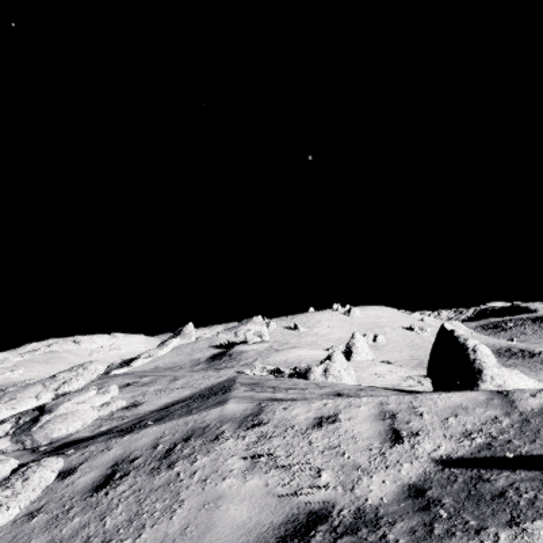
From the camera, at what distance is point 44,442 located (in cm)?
762

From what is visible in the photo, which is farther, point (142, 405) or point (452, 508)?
point (142, 405)

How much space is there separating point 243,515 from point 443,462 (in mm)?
2620

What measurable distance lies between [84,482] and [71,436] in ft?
9.79

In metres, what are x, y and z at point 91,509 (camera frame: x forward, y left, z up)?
(5.13, 2.28, -3.05)

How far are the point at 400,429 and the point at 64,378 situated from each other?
930 centimetres

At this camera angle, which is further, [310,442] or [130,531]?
[310,442]

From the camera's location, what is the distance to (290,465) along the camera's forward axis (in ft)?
17.5

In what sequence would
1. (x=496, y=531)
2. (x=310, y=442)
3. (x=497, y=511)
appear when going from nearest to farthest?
1. (x=496, y=531)
2. (x=497, y=511)
3. (x=310, y=442)

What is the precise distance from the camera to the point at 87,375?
1168cm

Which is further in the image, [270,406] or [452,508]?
[270,406]

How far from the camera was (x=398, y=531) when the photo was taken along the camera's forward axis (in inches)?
152

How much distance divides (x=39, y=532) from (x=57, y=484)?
1.19 meters

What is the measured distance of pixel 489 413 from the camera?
21.8ft

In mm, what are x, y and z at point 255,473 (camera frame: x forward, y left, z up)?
(5161, 208, -2543)

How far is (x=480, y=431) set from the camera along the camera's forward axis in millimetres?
6086

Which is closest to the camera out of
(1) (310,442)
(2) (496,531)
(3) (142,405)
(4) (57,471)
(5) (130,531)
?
(2) (496,531)

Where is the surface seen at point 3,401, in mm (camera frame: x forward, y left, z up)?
(10487, 6841, -3392)

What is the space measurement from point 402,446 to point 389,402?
145cm

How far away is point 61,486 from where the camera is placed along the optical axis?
233 inches

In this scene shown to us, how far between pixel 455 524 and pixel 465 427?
271cm

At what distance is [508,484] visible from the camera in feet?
14.3

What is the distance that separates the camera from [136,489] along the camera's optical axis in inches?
210
